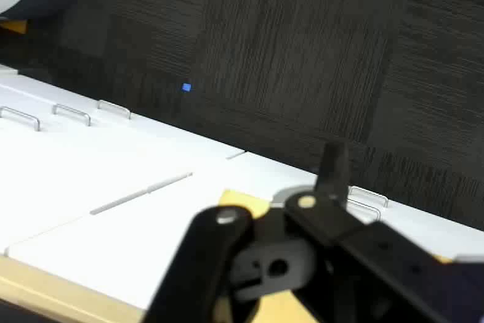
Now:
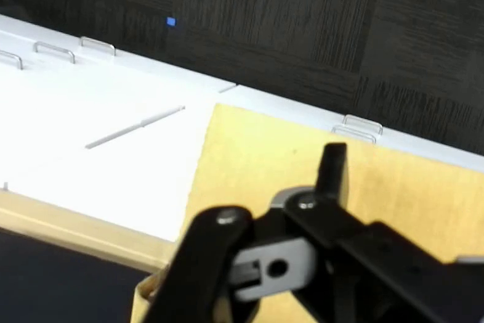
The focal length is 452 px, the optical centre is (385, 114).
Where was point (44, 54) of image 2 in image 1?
[61, 116]
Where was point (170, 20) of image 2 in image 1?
[186, 86]
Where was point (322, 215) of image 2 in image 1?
on the gripper
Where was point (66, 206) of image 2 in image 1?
[63, 275]
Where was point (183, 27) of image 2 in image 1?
[198, 93]
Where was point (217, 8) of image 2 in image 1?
[231, 76]
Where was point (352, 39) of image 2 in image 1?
[361, 110]
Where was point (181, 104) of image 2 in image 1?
[188, 170]
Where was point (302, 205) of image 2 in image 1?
on the gripper
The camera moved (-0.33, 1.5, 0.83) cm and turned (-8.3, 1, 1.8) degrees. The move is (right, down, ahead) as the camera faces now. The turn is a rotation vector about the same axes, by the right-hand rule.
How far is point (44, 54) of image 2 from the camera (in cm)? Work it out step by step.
In image 1: (61, 116)
Lens distortion: small
Corrected for the turn = (61, 116) rotated by (8.3, -1, -1.8) degrees = (45, 60)
Shift in y = 60 - 54 = 6 px, too small to triangulate
Depth ~ 114.3 cm
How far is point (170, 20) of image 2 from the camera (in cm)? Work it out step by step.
In image 1: (186, 86)
Lens distortion: small
Corrected for the turn = (186, 86) rotated by (8.3, -1, -1.8) degrees = (171, 25)
Shift in y = 25 - 20 = 5 px, too small to triangulate
Depth ~ 142.4 cm
